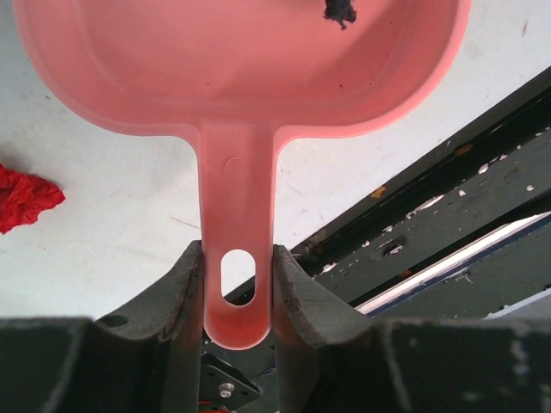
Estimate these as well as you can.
Depth-wise, of the pan at column 242, row 59 and the spot at pixel column 21, row 220, the nearer is the pan at column 242, row 59.
In camera coordinates, the spot at pixel column 381, row 170 has a depth of twenty-two centimetres.
Of the two, the spot at pixel column 13, row 243 and the red scrap at column 14, row 196, the one nearest the camera is the red scrap at column 14, row 196.
Along the camera's viewing axis, the spot at pixel column 95, row 300 is twenty-seven centimetres out.
A string stretched from the red scrap at column 14, row 196 to the pan at column 242, row 59 would measure sixteen centimetres.
